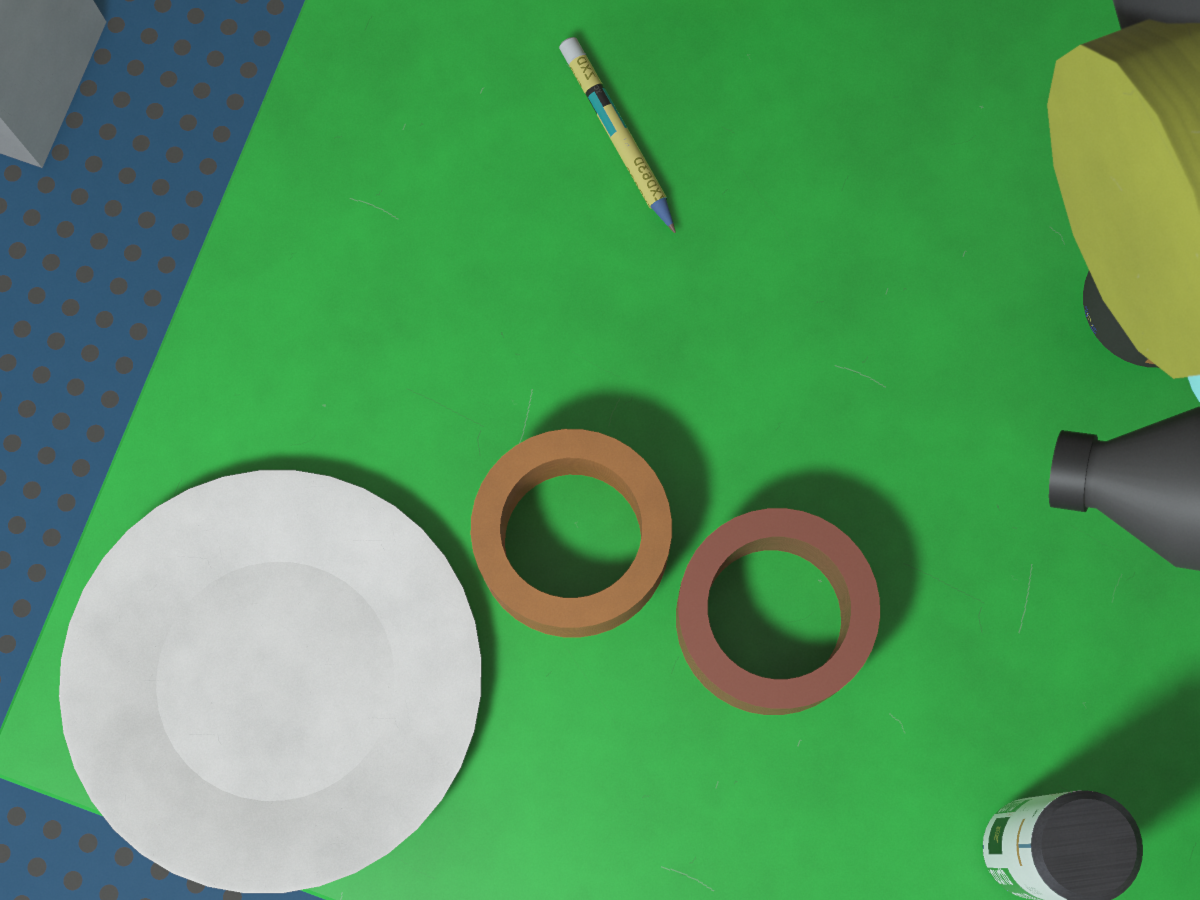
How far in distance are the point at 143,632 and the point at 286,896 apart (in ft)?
2.972

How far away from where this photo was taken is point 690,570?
1.043 m

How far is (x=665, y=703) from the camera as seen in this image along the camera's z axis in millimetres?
1077

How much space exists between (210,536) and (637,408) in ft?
0.813

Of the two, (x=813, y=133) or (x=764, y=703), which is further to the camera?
(x=813, y=133)

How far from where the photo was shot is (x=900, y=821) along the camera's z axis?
1.063 meters

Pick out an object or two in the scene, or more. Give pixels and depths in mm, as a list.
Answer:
- plate (270, 681): 1077 mm

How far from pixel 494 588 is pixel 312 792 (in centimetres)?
15.2

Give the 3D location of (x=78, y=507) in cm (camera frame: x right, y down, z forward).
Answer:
(-53.0, 5.8, 199.9)

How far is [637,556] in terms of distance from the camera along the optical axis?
3.429ft

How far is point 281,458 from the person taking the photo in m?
1.106

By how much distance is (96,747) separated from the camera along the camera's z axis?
3.472ft

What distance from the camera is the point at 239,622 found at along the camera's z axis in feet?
3.556

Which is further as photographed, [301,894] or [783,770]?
[301,894]

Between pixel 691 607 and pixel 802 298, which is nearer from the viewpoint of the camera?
pixel 691 607

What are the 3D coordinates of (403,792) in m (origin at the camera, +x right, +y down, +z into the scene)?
(-0.105, 0.184, 1.054)

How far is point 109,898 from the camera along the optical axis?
1.920m

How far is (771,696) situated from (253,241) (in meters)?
0.395
